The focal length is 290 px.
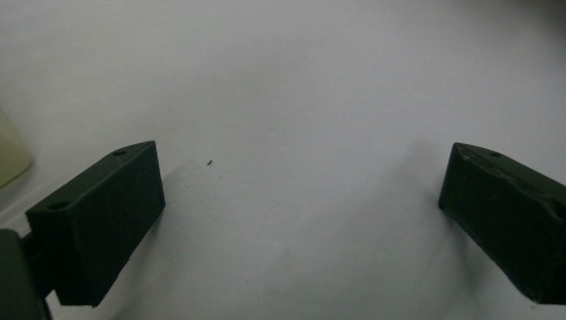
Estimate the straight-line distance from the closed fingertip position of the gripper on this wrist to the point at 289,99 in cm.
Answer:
2.7

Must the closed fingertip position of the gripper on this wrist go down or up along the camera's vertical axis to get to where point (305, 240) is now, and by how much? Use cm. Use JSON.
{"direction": "down", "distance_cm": 2.4}

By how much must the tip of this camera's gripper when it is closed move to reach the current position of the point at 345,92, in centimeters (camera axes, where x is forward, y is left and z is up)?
(0.5, -1.5, 2.9)

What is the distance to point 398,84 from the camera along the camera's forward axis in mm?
119

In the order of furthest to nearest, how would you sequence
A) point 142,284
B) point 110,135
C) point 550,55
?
point 550,55 → point 110,135 → point 142,284

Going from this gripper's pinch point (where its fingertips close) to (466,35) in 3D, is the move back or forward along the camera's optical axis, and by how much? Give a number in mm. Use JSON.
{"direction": "forward", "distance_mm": 21}

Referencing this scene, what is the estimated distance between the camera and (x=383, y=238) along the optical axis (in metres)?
0.093

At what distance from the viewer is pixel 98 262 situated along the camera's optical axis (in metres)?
0.060

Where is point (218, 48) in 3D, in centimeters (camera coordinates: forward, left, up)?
(12.4, 2.8, 4.8)

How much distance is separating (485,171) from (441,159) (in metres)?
0.039

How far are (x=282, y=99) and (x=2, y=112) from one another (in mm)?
104

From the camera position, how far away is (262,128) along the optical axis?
0.109 metres

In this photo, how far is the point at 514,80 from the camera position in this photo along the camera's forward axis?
0.122m

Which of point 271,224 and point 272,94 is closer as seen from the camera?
point 271,224

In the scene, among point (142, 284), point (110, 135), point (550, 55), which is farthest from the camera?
point (550, 55)

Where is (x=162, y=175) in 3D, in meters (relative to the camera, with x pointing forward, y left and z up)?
(0.101, 0.042, -0.005)

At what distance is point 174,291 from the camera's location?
0.086 meters

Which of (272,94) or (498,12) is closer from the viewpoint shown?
(272,94)

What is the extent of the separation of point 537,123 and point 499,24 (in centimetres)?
5.4

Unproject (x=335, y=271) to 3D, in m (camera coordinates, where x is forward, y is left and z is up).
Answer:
(0.088, -0.016, -0.034)

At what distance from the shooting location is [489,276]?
0.290 feet

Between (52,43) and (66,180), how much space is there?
0.067m

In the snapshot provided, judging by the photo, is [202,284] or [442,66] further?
[442,66]

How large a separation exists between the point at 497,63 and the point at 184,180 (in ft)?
0.456

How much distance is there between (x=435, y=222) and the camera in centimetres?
9.5

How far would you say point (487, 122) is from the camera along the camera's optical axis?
11.3cm

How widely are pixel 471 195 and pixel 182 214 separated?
84 mm
